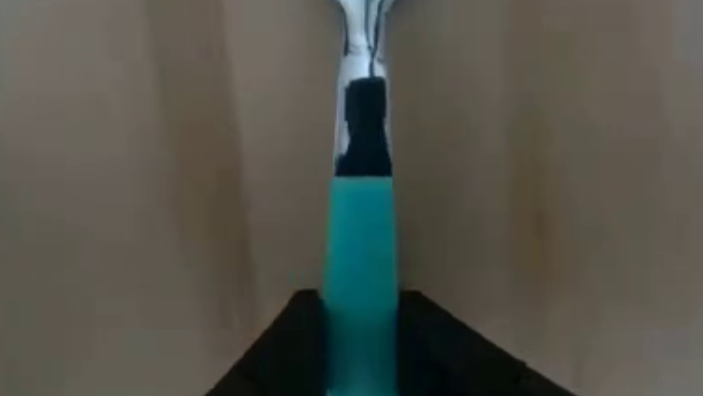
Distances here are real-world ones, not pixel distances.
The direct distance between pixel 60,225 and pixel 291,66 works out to 2 inches.
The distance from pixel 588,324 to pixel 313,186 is 2 inches.
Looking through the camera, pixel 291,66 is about 4 inches away.
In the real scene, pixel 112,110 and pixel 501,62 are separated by 2 inches, point to point.
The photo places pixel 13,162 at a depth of 4 inches.
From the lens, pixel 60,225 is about 4 inches away.
